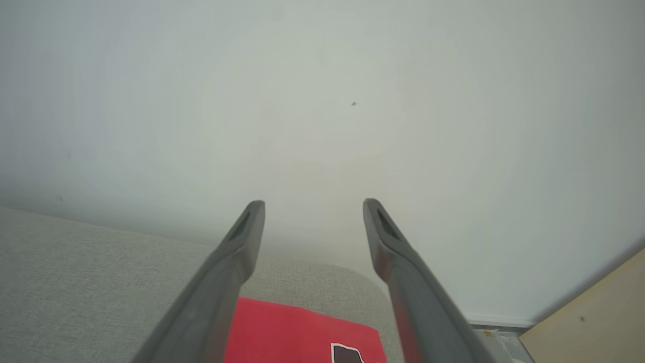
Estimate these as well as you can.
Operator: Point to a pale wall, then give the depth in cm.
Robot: (x=323, y=101), 34.6 centimetres
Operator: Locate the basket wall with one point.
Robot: I don't see any basket wall in this image.
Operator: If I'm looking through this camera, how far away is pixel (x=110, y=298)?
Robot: Depth: 22.4 centimetres.
